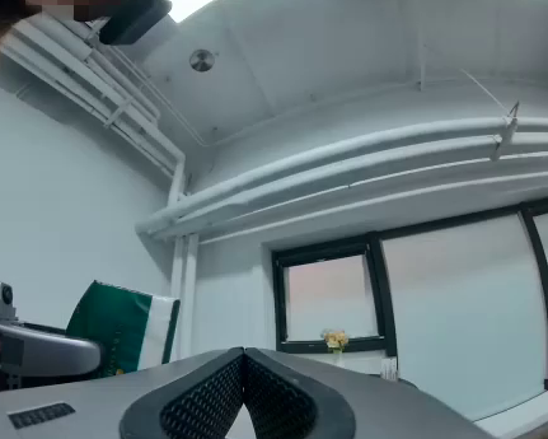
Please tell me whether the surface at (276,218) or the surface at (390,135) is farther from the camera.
surface at (276,218)
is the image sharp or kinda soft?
It's a bit soft and low in detail, though the main shapes are still clear.
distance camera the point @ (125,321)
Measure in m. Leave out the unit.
0.11
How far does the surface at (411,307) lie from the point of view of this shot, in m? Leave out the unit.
1.26
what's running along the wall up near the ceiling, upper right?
white pipes
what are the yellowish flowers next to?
They're in front of the window, near its bottom edge.
